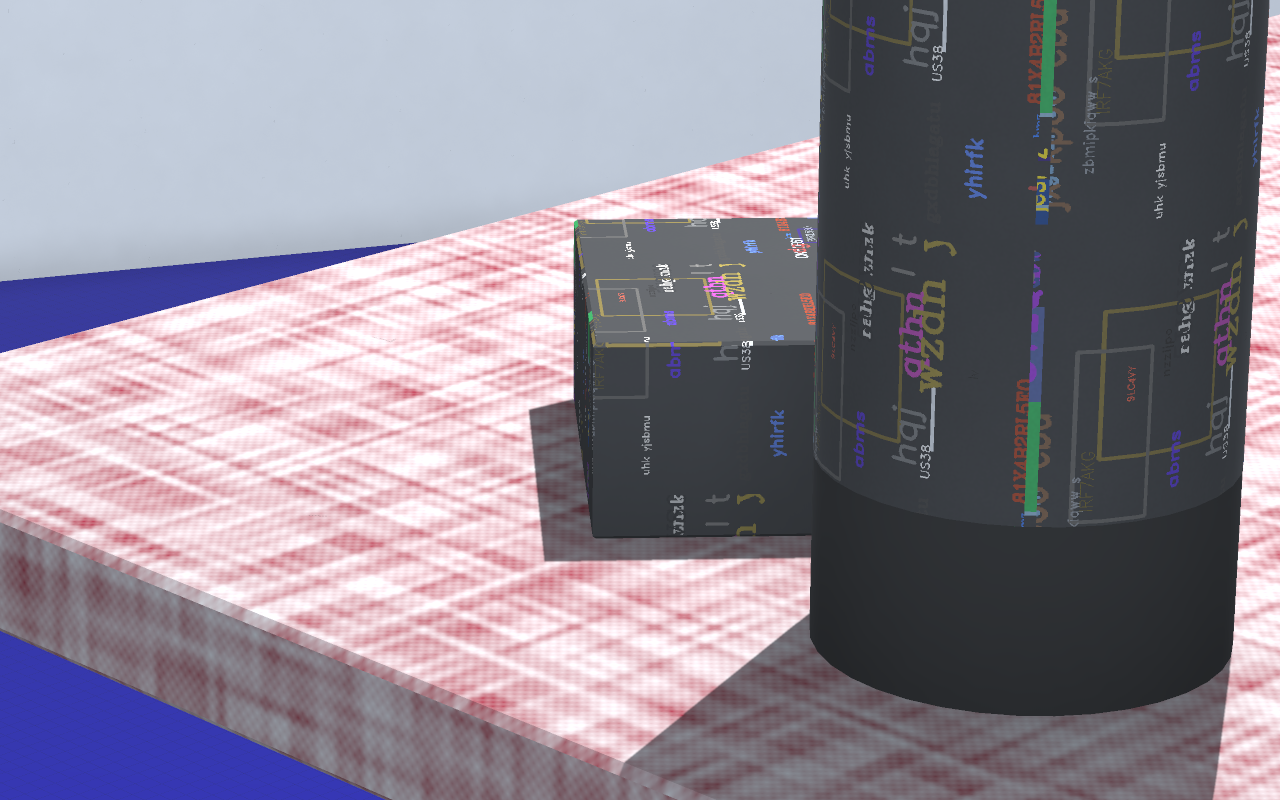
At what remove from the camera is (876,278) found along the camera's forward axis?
0.820m

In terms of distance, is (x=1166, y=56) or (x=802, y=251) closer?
(x=1166, y=56)

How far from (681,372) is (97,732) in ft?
5.111

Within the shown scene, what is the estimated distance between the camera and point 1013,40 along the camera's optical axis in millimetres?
790

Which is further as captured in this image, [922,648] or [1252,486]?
[1252,486]

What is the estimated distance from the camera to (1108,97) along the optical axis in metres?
0.793

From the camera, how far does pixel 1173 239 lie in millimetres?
808

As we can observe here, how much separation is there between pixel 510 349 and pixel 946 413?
0.255 meters

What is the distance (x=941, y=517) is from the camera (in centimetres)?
82.4

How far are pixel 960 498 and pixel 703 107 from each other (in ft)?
8.592

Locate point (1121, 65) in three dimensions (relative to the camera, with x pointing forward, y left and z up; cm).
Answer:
(79.1, -9.1, 6.3)

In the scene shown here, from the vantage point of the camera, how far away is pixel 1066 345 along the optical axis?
808 millimetres

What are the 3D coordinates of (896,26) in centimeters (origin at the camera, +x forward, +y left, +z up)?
(80.1, -4.9, 7.1)

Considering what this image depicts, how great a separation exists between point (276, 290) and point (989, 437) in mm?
331

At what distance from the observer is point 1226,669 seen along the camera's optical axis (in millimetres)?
856

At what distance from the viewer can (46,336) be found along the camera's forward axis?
313.5 centimetres

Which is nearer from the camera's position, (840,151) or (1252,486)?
(840,151)
